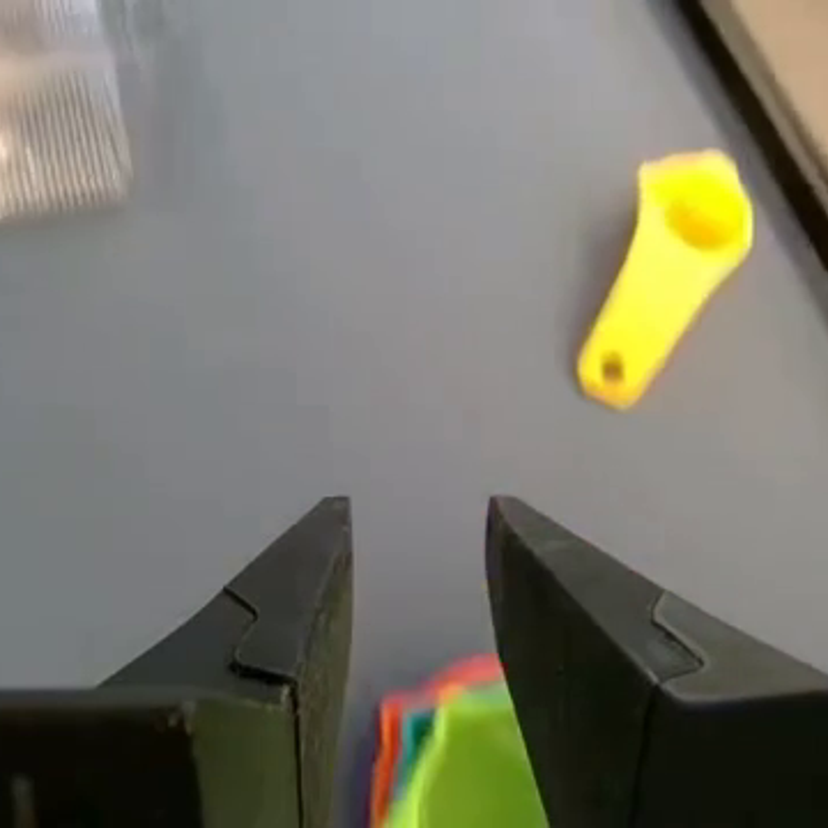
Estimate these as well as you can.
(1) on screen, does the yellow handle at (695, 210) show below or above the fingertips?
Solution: In the 2D image, the yellow handle at (695, 210) is above the fingertips.
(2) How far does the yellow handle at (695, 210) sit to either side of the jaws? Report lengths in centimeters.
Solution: That's 14.1 centimetres to the right.
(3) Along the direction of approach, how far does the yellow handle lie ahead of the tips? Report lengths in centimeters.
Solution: Around 25.8 centimetres to go.
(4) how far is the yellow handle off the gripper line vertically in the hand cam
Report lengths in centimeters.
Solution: Should be 2.5 centimetres up.
